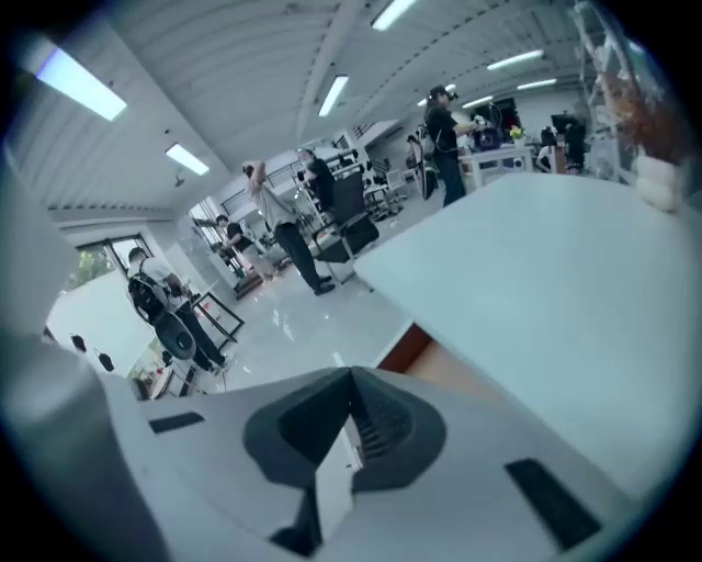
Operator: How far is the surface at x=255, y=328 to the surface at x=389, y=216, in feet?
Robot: 10.4 feet
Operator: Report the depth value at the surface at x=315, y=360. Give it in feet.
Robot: 3.7 feet
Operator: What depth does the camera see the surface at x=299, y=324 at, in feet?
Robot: 5.2 feet
